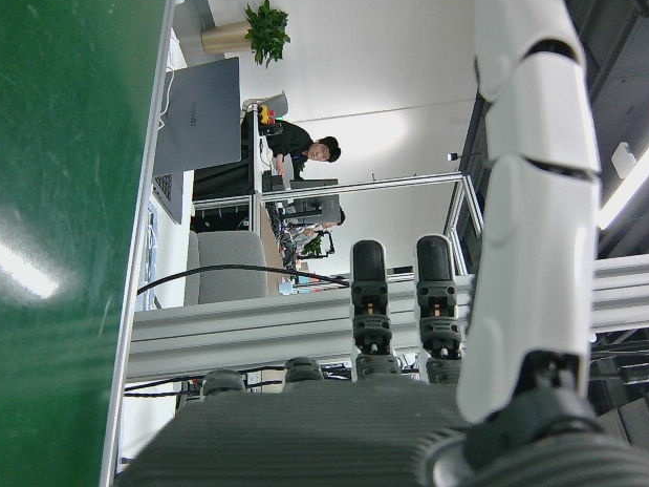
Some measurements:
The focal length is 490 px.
Camera-to-point <70, 171> range?
(A) 1.3 inches
(B) 5.1 inches
(C) 2.6 inches
(D) 10.2 inches
(D)
camera to point <185, 324> longer than camera to point <576, 138>?
(A) Yes
(B) No
(A)
Report the point-to-point distance between point <100, 36> and point <70, 171>.
(A) 3.0 inches
(B) 2.1 inches
(C) 4.4 inches
(D) 6.3 inches
(C)
Compute the depth of point <375, 382> in camera coordinates.
(A) 4.0 inches
(B) 8.7 inches
(A)
Point <64, 153> from point <513, 16>, distance?
(A) 20.4 inches
(B) 13.8 inches
(C) 9.4 inches
(C)
Point <64, 153> vs point <513, 16>, which is nearer the lens?
(A) point <513, 16>
(B) point <64, 153>
(A)
I'd like the distance from the camera to point <100, 36>.
(A) 12.4 inches
(B) 7.4 inches
(A)
